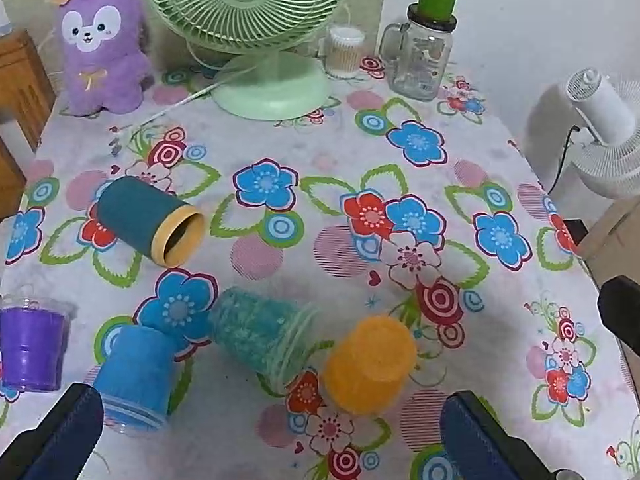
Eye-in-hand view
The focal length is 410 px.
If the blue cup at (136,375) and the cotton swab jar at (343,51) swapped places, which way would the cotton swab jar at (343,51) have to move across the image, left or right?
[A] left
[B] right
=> A
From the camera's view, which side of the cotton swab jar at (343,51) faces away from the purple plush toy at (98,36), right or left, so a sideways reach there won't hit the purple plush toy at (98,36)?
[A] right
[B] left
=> A
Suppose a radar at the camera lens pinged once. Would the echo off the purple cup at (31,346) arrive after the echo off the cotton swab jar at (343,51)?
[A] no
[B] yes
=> A
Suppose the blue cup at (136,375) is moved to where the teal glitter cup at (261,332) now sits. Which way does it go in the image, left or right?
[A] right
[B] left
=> A
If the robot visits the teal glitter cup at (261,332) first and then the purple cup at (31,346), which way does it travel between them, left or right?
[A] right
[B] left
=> B
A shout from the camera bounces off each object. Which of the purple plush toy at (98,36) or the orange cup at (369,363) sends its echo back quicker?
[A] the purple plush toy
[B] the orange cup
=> B
